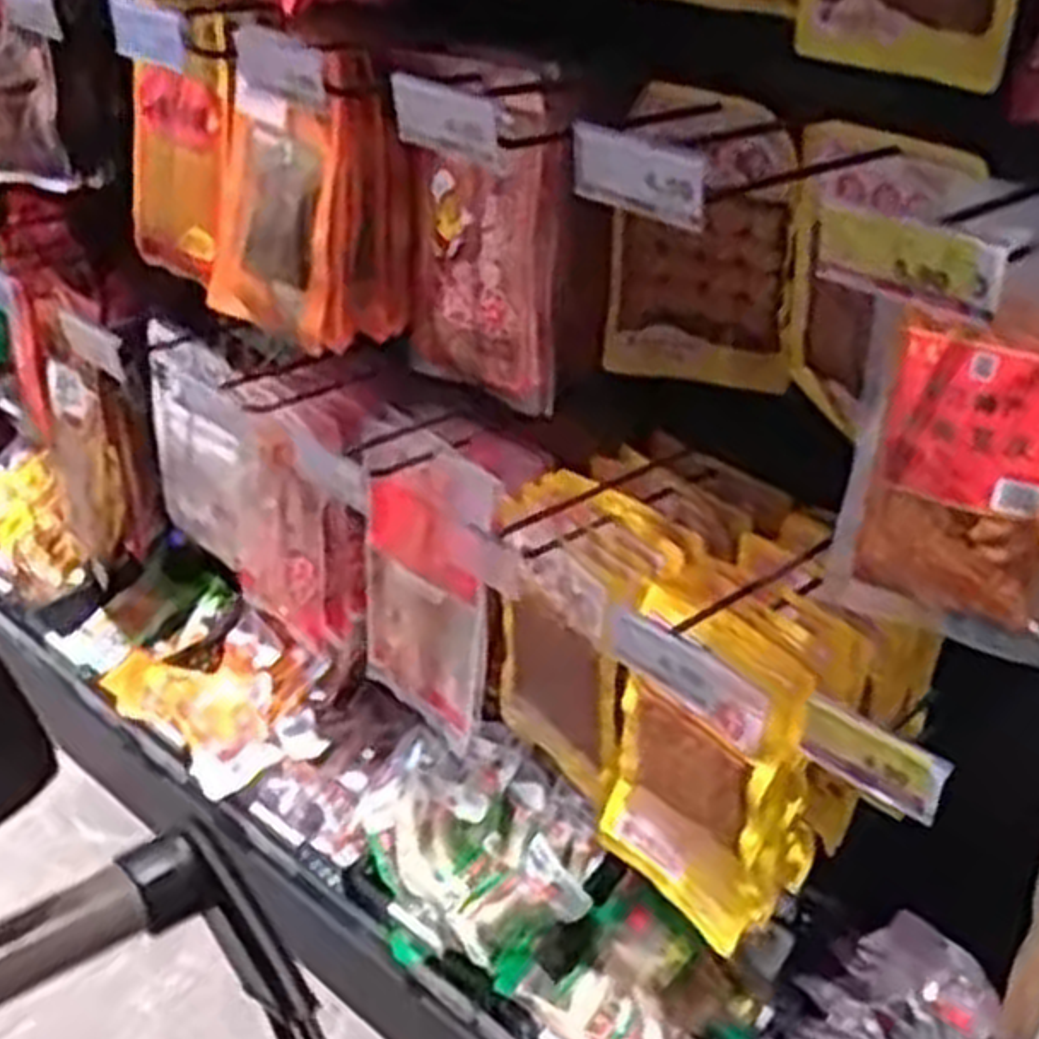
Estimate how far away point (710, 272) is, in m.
1.089
